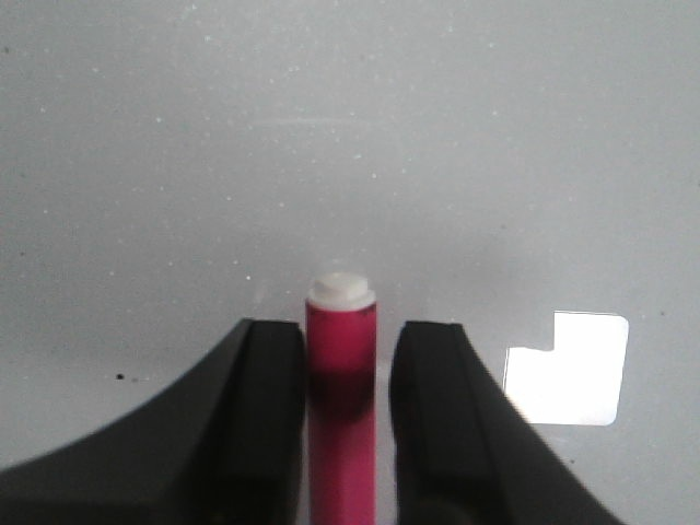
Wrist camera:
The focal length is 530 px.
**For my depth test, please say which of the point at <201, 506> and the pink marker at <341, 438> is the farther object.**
the pink marker at <341, 438>

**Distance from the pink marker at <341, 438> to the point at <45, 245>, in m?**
0.081 m

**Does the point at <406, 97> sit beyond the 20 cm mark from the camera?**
no

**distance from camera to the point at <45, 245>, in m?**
0.126 m

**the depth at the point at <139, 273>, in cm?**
12.7 cm

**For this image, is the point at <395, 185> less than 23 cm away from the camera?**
yes

